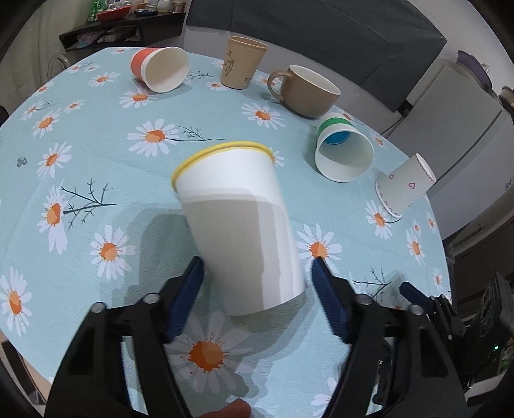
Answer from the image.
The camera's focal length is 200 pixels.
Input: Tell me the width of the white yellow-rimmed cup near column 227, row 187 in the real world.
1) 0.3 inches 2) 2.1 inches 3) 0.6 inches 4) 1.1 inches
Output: 2
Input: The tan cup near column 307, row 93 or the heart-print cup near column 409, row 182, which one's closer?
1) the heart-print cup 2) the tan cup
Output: 1
